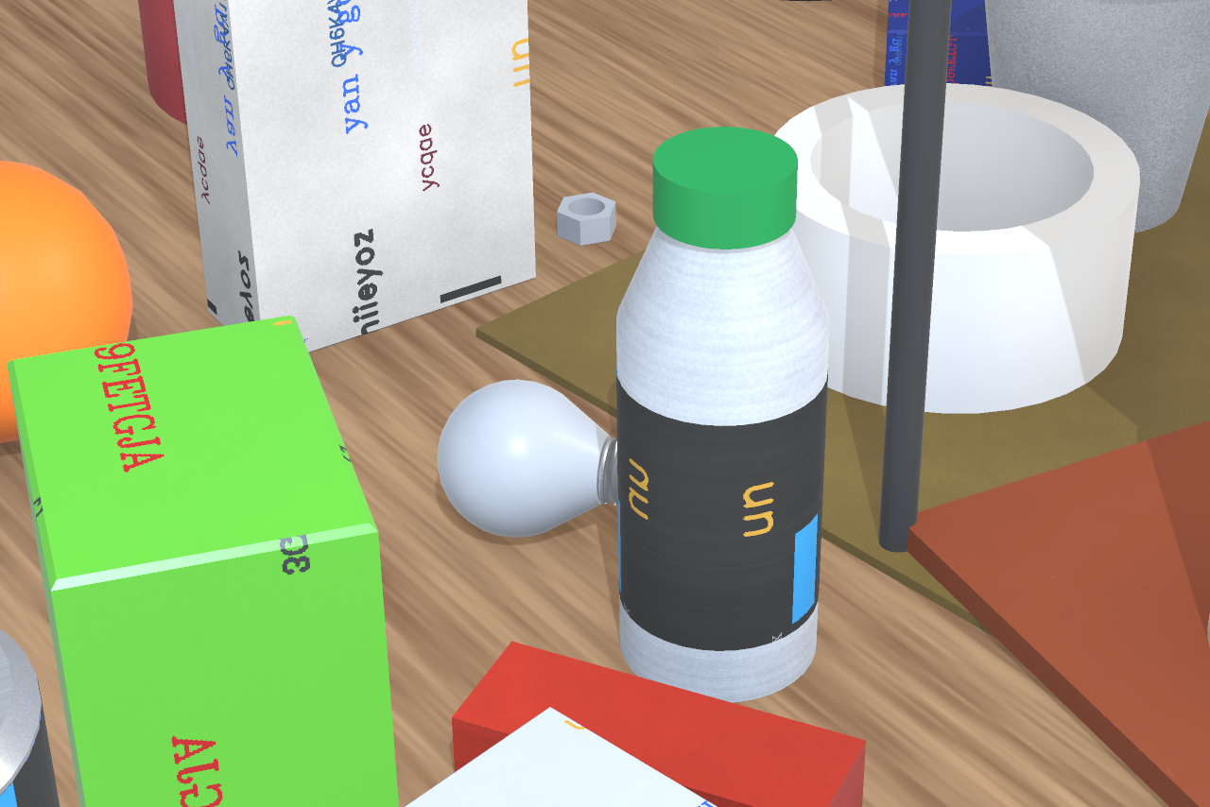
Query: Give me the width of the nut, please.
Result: 1.7 cm.
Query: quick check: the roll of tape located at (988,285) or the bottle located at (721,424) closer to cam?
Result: The bottle.
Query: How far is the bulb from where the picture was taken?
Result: 60.2 cm.
